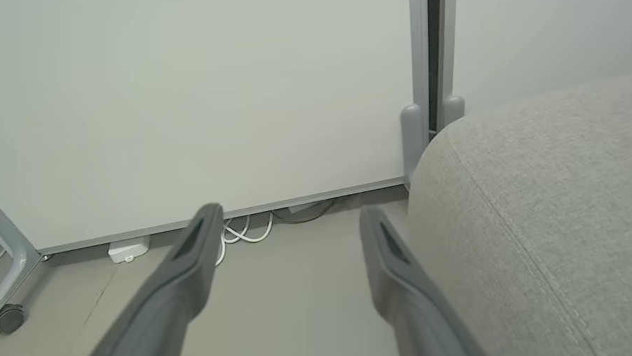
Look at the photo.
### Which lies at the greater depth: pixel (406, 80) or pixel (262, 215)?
pixel (262, 215)

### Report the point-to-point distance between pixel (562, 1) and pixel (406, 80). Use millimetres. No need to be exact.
279 mm

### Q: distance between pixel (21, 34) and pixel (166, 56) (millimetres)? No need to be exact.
245 mm

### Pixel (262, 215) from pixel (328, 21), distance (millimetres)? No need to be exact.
488 mm

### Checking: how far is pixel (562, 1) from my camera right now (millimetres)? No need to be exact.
600 mm

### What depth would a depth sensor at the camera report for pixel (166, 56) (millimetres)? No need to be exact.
594 mm

